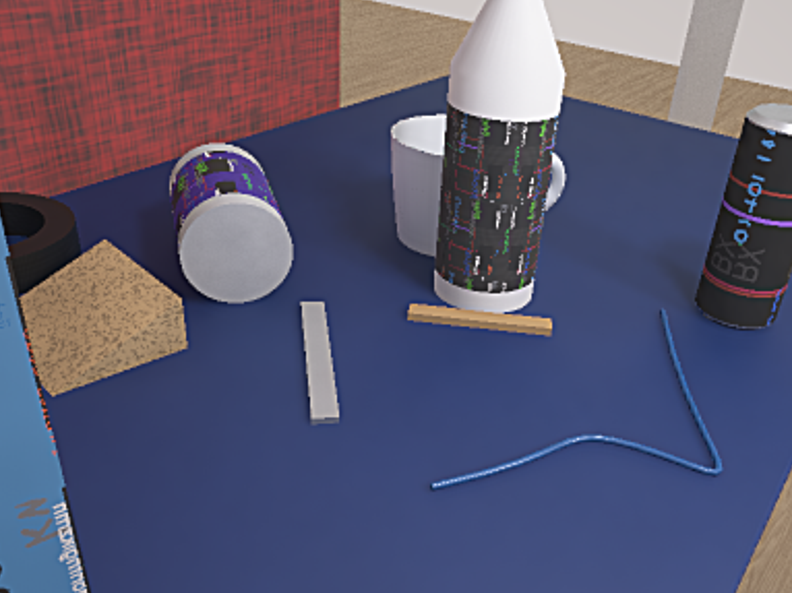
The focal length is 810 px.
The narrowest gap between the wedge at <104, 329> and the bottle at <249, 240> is 2 centimetres.
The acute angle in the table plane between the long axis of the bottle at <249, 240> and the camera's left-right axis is 74°.
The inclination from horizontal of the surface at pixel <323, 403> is 0°.
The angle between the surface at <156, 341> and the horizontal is 90°.
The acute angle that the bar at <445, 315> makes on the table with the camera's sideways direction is 8°.
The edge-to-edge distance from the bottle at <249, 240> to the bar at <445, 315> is 8 centimetres.
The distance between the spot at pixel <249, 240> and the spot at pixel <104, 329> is 10 centimetres.
